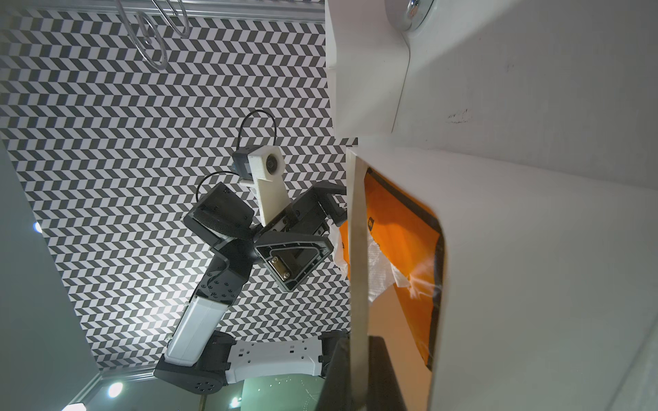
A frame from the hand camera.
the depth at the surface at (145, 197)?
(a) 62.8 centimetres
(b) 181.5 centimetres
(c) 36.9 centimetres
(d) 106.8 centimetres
a
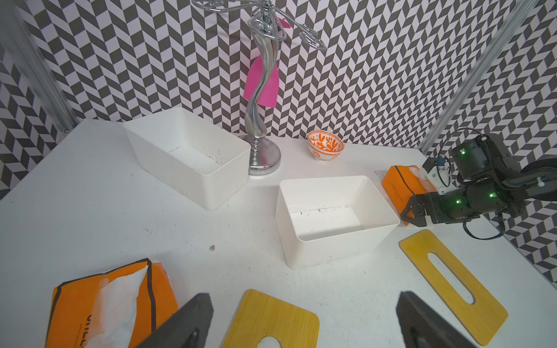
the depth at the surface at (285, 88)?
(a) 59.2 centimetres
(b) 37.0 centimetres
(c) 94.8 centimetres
a
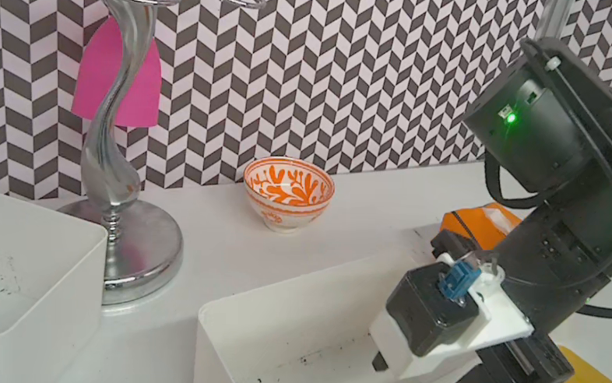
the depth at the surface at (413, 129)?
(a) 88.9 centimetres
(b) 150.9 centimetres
a
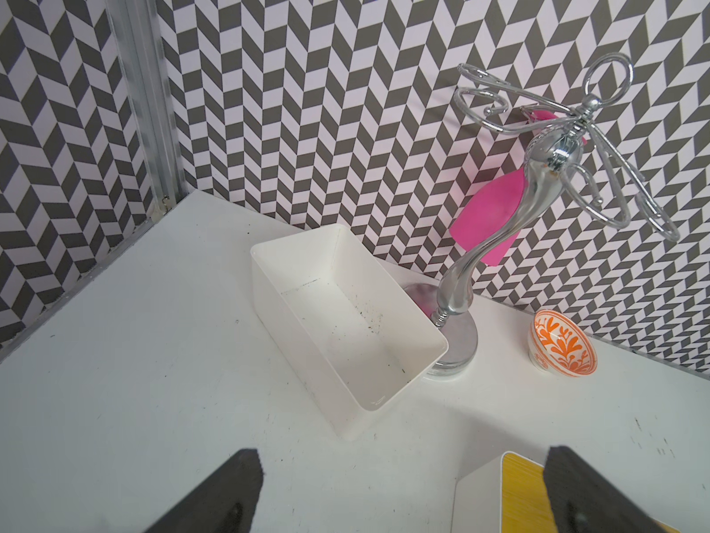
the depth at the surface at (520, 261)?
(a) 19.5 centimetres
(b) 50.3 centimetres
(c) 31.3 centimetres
b
